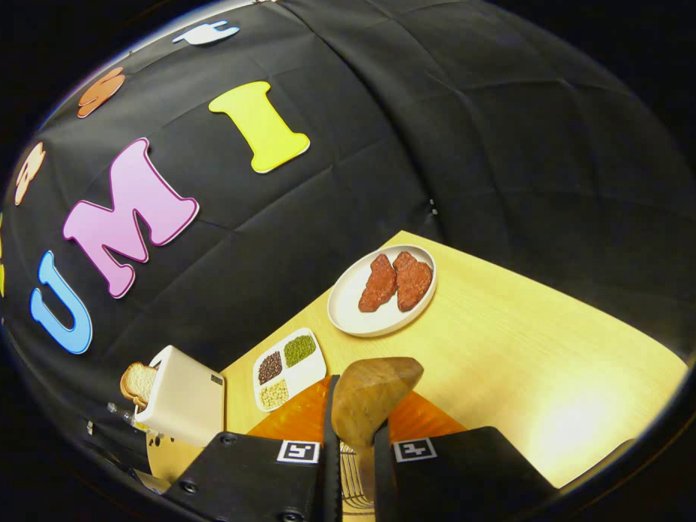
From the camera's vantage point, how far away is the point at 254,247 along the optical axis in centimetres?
57.5

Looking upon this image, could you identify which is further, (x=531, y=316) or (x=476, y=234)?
(x=476, y=234)

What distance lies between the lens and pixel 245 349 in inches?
24.08

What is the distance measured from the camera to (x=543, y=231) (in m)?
0.551

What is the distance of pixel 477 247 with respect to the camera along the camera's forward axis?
31.34 inches

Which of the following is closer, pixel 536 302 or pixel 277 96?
pixel 536 302

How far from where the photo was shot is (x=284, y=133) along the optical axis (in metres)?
0.539

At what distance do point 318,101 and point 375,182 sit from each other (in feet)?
1.105

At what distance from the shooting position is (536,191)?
19.46 inches

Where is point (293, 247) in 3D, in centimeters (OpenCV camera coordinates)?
(-14.2, -4.2, 62.1)

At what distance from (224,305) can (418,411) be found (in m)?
0.604

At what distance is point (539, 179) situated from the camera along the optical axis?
1.522 ft

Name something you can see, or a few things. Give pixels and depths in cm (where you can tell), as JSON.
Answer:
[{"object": "wire holder", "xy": [355, 483]}, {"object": "wooden spoon", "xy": [370, 393], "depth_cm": 7.0}]

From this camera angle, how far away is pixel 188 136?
0.427 m

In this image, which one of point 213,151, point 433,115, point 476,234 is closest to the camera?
point 213,151

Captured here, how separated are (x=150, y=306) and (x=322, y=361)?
1.685 feet

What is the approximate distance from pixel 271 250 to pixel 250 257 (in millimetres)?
59

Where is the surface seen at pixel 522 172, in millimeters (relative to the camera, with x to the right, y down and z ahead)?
(476, -285, 493)
